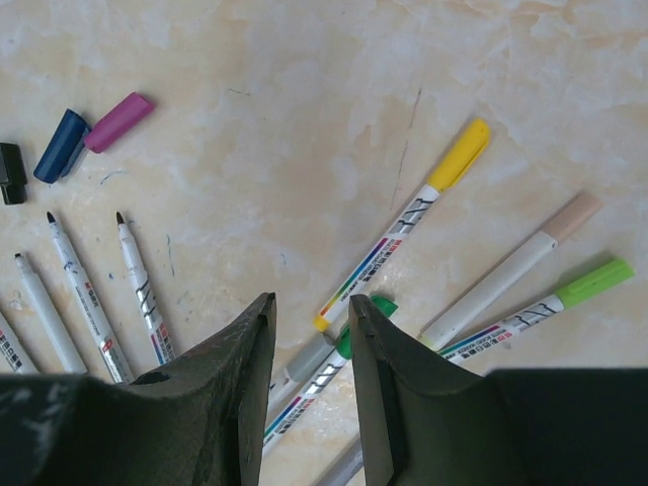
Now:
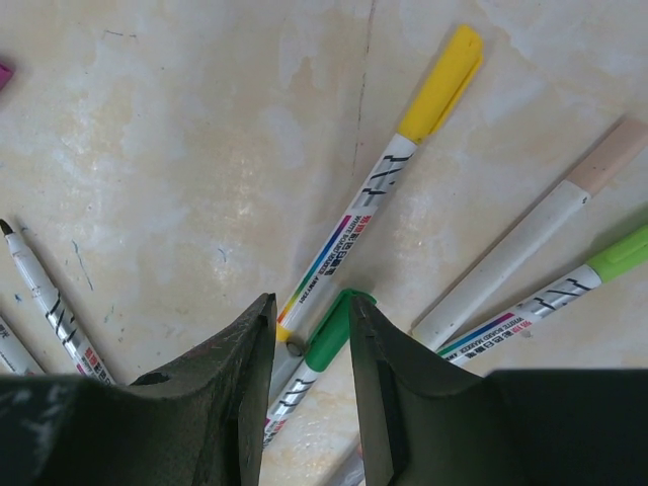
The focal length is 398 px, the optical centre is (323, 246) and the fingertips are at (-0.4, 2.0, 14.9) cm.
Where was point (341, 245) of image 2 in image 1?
[377, 259]
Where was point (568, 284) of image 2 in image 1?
[540, 307]
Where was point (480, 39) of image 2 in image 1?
[488, 129]
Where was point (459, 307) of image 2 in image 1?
[459, 317]
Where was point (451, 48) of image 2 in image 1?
[468, 131]
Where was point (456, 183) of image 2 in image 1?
[463, 224]
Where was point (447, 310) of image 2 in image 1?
[449, 319]
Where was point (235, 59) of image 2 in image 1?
[317, 119]
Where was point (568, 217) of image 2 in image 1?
[541, 257]
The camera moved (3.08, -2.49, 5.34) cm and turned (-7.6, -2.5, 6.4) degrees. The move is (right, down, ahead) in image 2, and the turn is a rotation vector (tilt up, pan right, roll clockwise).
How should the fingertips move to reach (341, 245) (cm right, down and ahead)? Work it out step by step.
Match in image 1: (377, 259)
Lens distortion: small
With the camera's turn undone = (377, 259) rotated by (7.6, 2.5, -6.4) degrees = (393, 199)
Disparity in x = 393 - 341 = 52 px
Pixels from centre = 393 - 323 = 70 px
Depth = (focal length × move right - pixels from centre × move ahead) / disparity = (398 × 3.08 - 70 × 5.34) / 52 = (1225.84 - 373.8) / 52 = 852.04 / 52 = 16.4 cm
Right of the camera = (x - centre x) × depth / focal length = (341 - 323) × 16.4 / 398 = 0.7 cm
Down from the camera = (y - centre y) × depth / focal length = (245 - 246) × 16.4 / 398 = 0.0 cm
Offset = (right, down, depth) - fingertips = (0.7, 0.0, 16.4) - (-0.4, 2.0, 14.9) = (1.1, -2.0, 1.5) cm
Between the fingers? no
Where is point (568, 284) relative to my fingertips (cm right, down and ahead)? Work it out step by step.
Match in image 1: (540, 307)
Lens distortion: small
With the camera's turn undone = (540, 307) rotated by (7.6, 2.5, -6.4) degrees = (564, 229)
Disparity in y = 229 - 284 = -55 px
Pixels from centre = 229 - 246 = -17 px
Depth = (focal length × move down - pixels from centre × move ahead) / disparity = (398 × (-2.49) - (-17) × 5.34) / (-55) = (-991.02 - (-90.78)) / (-55) = -900.24 / (-55) = 16.4 cm
Right of the camera = (x - centre x) × depth / focal length = (568 - 323) × 16.4 / 398 = 10.1 cm
Down from the camera = (y - centre y) × depth / focal length = (284 - 246) × 16.4 / 398 = 1.6 cm
Offset = (right, down, depth) - fingertips = (10.1, 1.6, 16.4) - (-0.4, 2.0, 14.9) = (10.5, -0.4, 1.5) cm
Between the fingers? no
